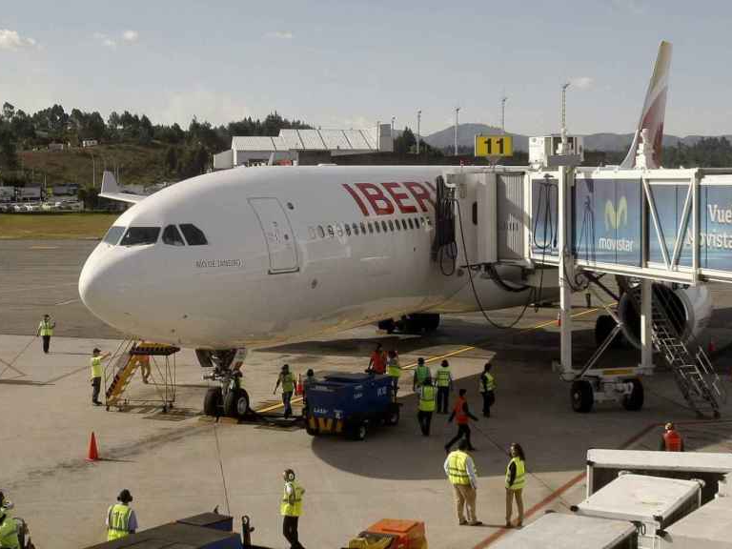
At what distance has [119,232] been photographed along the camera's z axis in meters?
20.8

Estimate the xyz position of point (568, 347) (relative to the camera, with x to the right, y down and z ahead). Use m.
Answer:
(4.89, 1.76, 24.79)

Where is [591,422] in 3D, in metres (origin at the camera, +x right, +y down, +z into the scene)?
(5.06, 3.33, 23.04)

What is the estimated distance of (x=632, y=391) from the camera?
79.2ft

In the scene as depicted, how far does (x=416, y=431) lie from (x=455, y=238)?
6.68 m

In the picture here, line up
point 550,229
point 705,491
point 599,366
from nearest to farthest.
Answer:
point 705,491 < point 550,229 < point 599,366

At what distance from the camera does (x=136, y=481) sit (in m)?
18.8

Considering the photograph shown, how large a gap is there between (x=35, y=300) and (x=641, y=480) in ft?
122

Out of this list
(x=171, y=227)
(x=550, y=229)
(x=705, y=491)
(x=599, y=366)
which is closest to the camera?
(x=705, y=491)

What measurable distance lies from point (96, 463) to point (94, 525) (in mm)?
3661

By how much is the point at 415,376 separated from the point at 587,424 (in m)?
5.11

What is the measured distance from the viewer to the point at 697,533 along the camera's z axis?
464 inches

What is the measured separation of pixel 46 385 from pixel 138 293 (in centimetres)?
983

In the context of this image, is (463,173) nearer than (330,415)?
No

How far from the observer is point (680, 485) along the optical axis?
1398cm

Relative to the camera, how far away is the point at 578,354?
106ft

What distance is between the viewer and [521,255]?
26.8m

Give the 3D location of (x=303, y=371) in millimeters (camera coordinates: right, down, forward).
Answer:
(-1797, 2785, 29566)

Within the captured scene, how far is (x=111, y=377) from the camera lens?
28998mm

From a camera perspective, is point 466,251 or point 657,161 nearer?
point 466,251

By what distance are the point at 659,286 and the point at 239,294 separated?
1311cm

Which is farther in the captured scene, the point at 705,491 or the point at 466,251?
the point at 466,251

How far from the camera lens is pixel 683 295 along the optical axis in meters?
28.7
